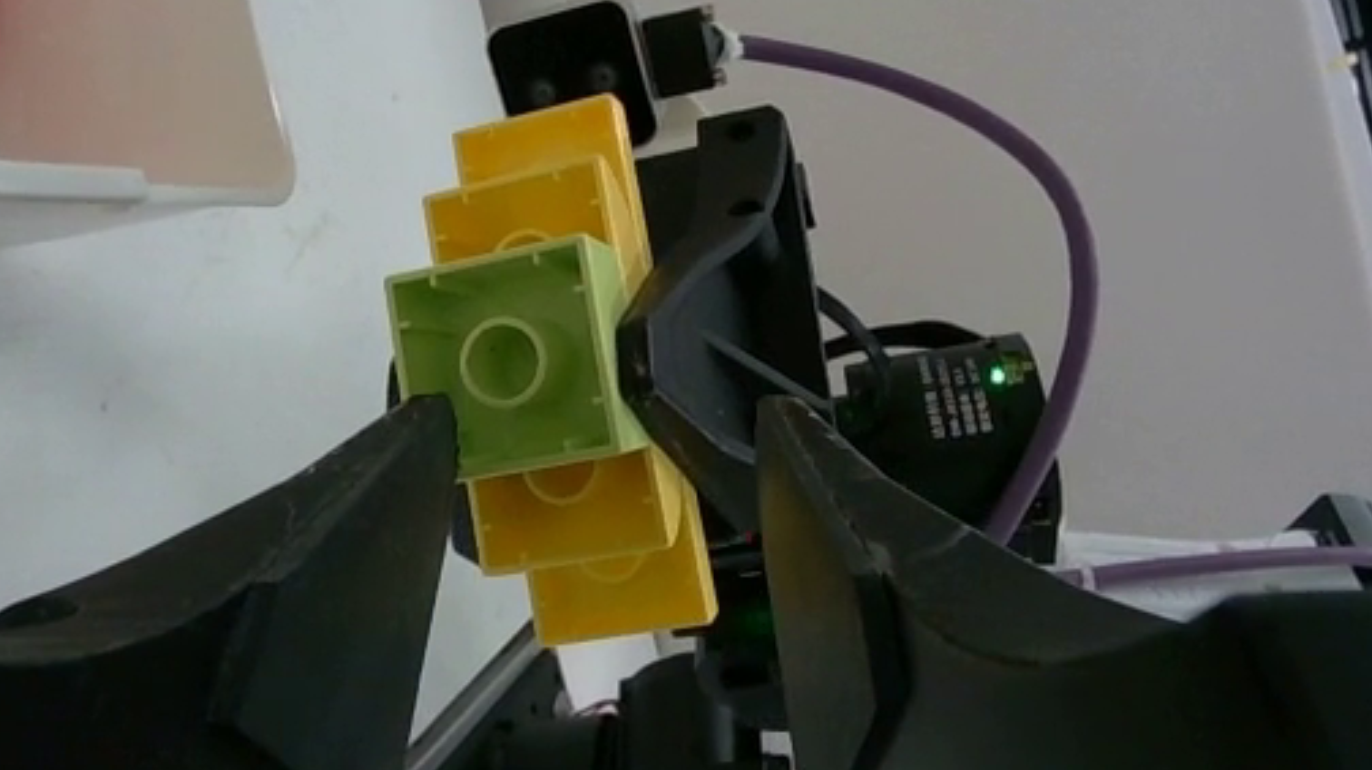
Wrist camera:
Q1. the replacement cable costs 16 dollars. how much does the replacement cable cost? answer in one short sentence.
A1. it costs 16 dollars.

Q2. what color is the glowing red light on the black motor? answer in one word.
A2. green

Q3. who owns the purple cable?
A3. the photo can't show who owns it.

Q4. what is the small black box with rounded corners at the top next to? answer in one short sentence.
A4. it's next to the end of the yellow block piece at the top.

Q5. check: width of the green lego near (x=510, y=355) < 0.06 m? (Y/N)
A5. Y

